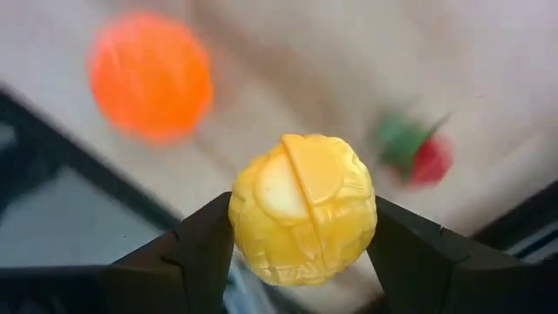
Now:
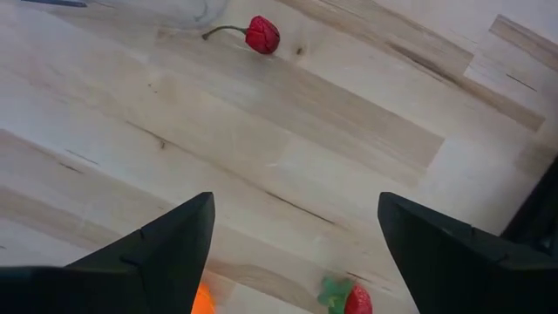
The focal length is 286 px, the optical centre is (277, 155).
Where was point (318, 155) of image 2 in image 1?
out of view
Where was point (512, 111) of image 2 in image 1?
out of view
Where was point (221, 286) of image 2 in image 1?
[227, 86]
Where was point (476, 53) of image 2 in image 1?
out of view
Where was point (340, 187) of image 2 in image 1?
out of view
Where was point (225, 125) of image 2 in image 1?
out of view
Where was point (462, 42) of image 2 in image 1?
out of view
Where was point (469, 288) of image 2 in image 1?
on the gripper
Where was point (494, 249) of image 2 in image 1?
on the gripper
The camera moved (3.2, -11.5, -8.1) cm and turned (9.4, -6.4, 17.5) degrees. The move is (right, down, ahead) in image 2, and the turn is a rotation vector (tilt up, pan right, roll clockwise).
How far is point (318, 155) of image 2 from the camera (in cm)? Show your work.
In image 1: out of view, so can't triangulate
Estimated depth: about 21.2 cm
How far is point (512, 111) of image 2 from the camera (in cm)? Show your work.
In image 1: out of view, so can't triangulate
Estimated depth: about 20.1 cm
